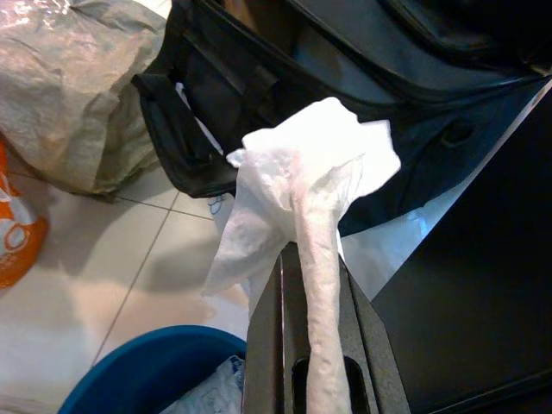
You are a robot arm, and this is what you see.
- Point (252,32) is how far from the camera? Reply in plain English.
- I'd say 37.2 cm.
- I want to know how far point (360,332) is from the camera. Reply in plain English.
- Close to 7.1 cm.
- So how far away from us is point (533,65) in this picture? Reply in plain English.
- Point (533,65) sits about 34.0 cm away.
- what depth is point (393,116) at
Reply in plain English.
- Maybe 31.7 cm.
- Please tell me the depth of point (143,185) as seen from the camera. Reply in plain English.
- The camera is 101.8 cm from point (143,185).
